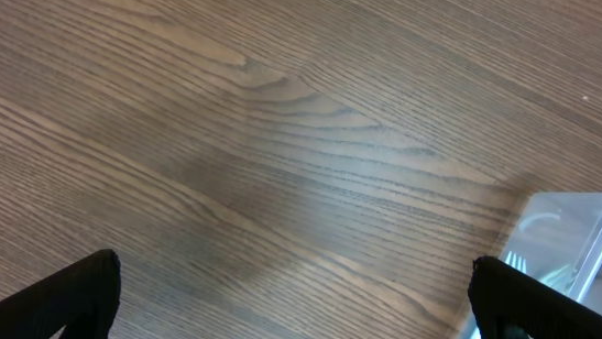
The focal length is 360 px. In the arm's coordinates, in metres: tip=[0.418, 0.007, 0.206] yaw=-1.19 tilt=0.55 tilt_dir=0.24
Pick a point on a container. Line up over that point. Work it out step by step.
Container: pixel (587, 262)
Spot straight below the gripper: (275, 202)
Offset right in the picture: about 0.193 m
Offset up in the picture: about -0.029 m
Picture right, in the arm's axes = (cos(yaw), sin(yaw)) = (cos(-1.19), sin(-1.19)) = (0.372, -0.928)
Picture up, in the arm's axes = (-sin(yaw), cos(yaw)) = (0.928, 0.372)
Move = offset right * picture right + offset up * picture up = 0.193 * (0.372, -0.928) + (-0.029) * (0.928, 0.372) = (0.045, -0.190) m
New position = tip + move = (0.418, 0.007) + (0.045, -0.190) = (0.463, -0.183) m
Distance to move = sqrt(0.045^2 + (-0.190)^2) = 0.195 m
Lined up before moving (within 0.02 m)? 0.195 >= 0.02, so no
